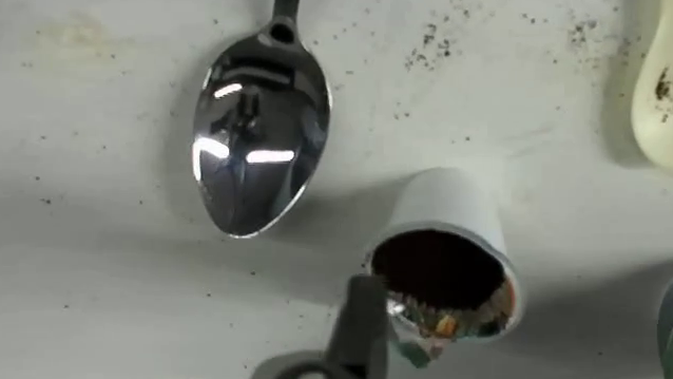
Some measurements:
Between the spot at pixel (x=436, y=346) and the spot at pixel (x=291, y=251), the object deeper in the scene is the spot at pixel (x=291, y=251).
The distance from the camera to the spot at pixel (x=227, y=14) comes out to 0.251 m.
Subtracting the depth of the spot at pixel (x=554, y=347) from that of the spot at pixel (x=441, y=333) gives -0.060 m.
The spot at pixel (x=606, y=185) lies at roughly 0.262 m from the camera.
